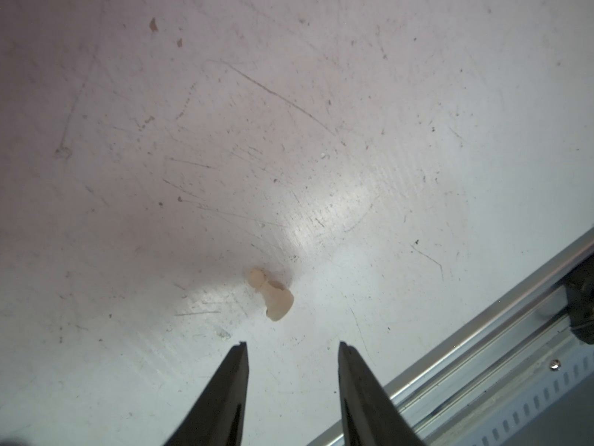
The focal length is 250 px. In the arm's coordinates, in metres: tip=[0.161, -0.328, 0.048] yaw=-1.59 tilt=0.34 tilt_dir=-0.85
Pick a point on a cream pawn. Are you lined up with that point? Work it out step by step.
Cream pawn: pixel (273, 296)
Going straight down, the gripper lands at: (273, 304)
Error right in the picture ~ 0.000 m
Error up in the picture ~ 0.004 m
Picture right, in the arm's axes = (cos(yaw), sin(yaw)) = (cos(-1.59), sin(-1.59)) = (-0.019, -1.000)
Picture up, in the arm's axes = (-sin(yaw), cos(yaw)) = (1.000, -0.019)
Move = error right * picture right + error up * picture up = 0.000 * (-0.019, -1.000) + 0.004 * (1.000, -0.019) = (0.004, 0.000) m
New position = tip + move = (0.161, -0.328) + (0.004, 0.000) = (0.165, -0.328) m
Length of the move = sqrt(0.004**2 + 0.000**2) = 0.004 m
Lined up (within 0.02 m)? 0.004 < 0.02, so yes
